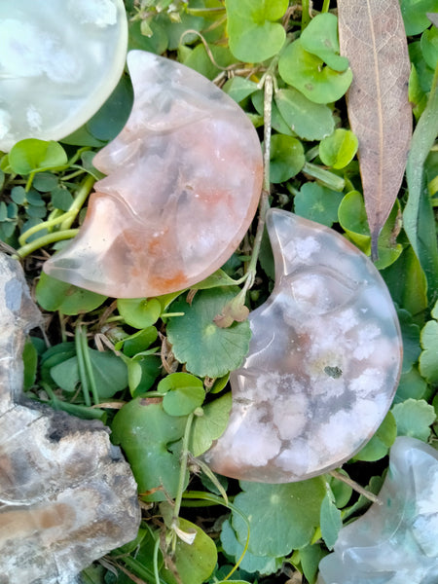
Width of the banded agate rock located at (310, 361) please.
[A] 2.2 inches [B] 4.4 inches [C] 1.1 inches [D] 8.8 inches
Answer: C
Tell me how long the banded agate rock located at (310, 361) is, end to end.
[A] 0.9 inches [B] 1.9 inches
Answer: B
Could you estimate how far the banded agate rock located at (310, 361) is from the camera?
[A] 7.1 inches [B] 4.4 inches
Answer: A
